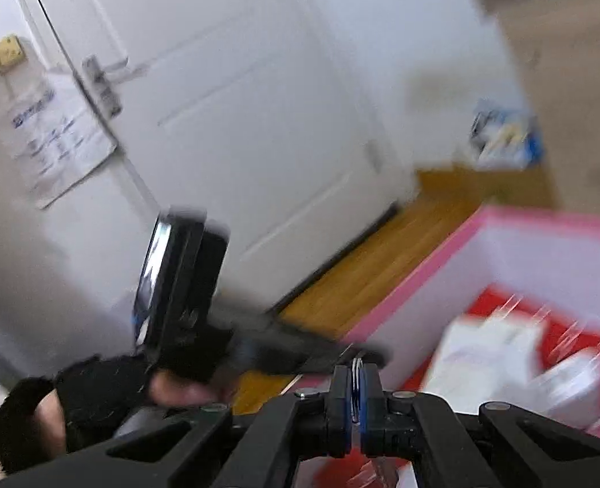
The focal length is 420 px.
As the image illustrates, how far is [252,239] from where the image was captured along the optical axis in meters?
1.414

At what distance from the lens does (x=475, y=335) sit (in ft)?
1.029

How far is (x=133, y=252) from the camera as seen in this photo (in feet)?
4.107

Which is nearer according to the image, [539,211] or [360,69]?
[539,211]

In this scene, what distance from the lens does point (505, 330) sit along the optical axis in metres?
0.320

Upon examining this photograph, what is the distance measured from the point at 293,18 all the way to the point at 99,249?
99.5cm

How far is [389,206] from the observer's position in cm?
164.2

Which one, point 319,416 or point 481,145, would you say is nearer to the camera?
point 319,416

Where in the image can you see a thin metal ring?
[356,371]

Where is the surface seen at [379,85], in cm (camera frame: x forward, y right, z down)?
(145.0, 27.1, -57.7)

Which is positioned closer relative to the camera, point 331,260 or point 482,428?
point 482,428

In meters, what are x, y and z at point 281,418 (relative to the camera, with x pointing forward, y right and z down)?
(0.084, -0.004, 0.036)

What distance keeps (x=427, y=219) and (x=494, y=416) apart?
1396mm

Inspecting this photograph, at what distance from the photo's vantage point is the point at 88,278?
1.199 metres

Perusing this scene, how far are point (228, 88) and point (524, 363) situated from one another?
1249 mm

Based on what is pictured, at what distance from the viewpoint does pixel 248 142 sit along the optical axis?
136.2 centimetres

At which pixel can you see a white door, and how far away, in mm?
[188, 56], 1222 mm

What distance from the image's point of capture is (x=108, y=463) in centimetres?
6.2

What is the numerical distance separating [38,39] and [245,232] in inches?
37.20
